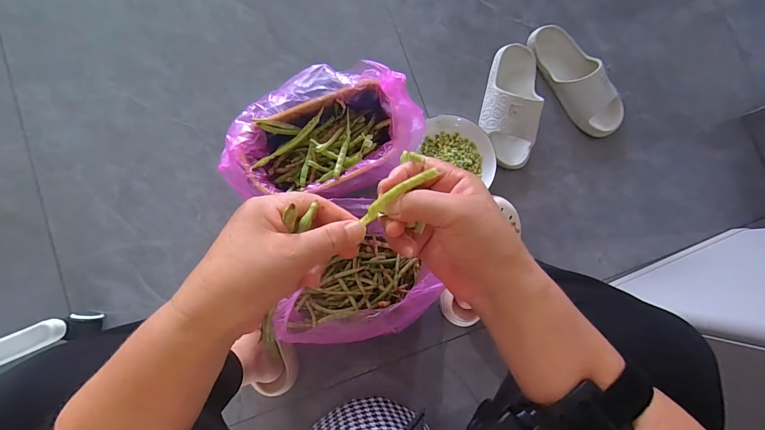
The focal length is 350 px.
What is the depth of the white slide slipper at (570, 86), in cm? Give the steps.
Edge pixels: (543, 25), (612, 132)
True size across the view: about 26.3 cm
Size in the image = sqrt((612 - 543)^2 + (132 - 25)^2) = 127 px
Distance from the camera = focal length * true size / size in the image = 350 * 26.3 / 127 = 72.5 cm
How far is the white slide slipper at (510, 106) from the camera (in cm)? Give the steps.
Edge pixels: (525, 45), (498, 165)
True size across the view: about 24.7 cm
Size in the image = sqrt((525 - 498)^2 + (165 - 45)^2) = 123 px
Distance from the camera = focal length * true size / size in the image = 350 * 24.7 / 123 = 70.3 cm
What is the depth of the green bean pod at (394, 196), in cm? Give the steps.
Edge pixels: (359, 222), (435, 168)
True size across the view: about 6.5 cm
Size in the image = sqrt((435 - 359)^2 + (222 - 168)^2) = 93 px
Distance from the camera = focal length * true size / size in the image = 350 * 6.5 / 93 = 24.5 cm
